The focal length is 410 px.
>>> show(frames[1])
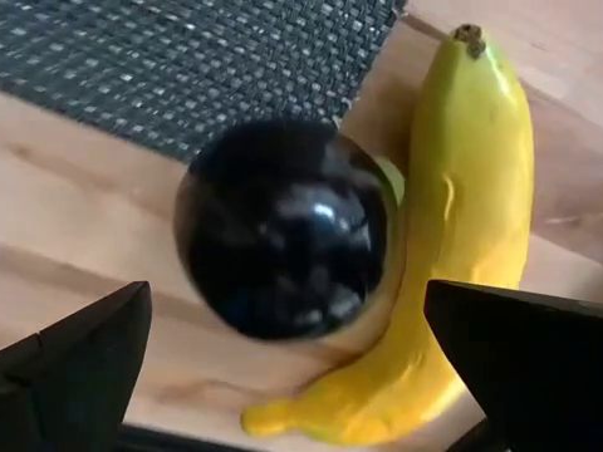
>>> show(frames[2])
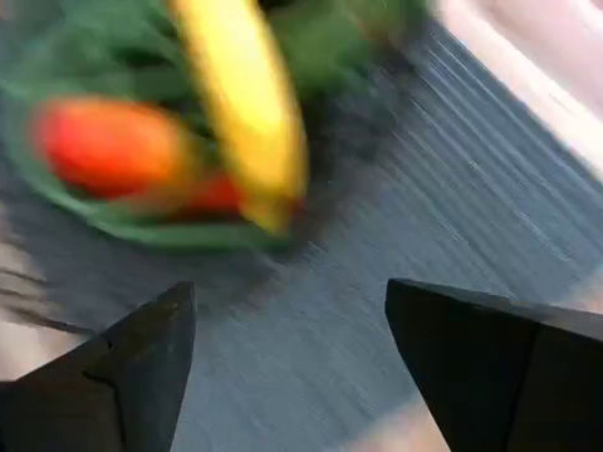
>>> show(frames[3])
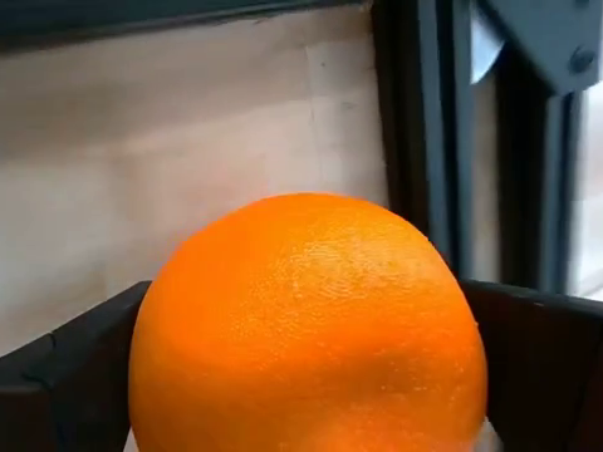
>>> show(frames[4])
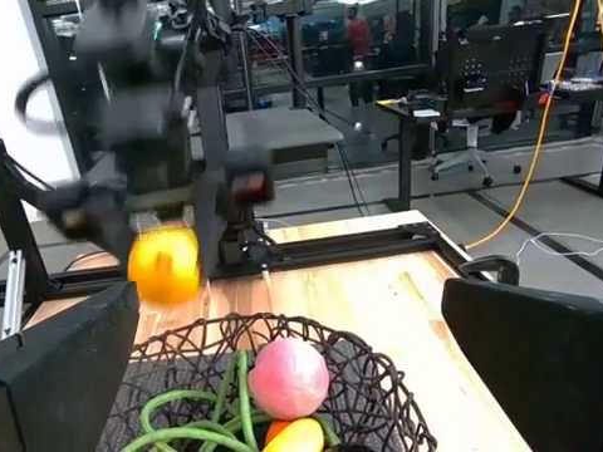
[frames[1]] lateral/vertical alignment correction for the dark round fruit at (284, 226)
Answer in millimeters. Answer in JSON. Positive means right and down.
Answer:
{"right_mm": -4, "down_mm": -22}
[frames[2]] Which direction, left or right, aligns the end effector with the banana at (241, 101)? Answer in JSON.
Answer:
{"estimate": "left"}
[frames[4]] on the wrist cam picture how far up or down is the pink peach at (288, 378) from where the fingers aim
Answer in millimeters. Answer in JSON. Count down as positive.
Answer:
{"down_mm": 201}
